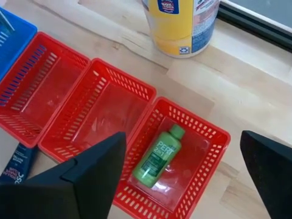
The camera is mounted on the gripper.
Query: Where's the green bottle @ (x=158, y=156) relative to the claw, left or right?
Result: Compared with the jaws, the green bottle @ (x=158, y=156) is off to the left.
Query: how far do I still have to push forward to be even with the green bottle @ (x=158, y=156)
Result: The approach-axis offset between the TCP and the green bottle @ (x=158, y=156) is 14.9 centimeters.
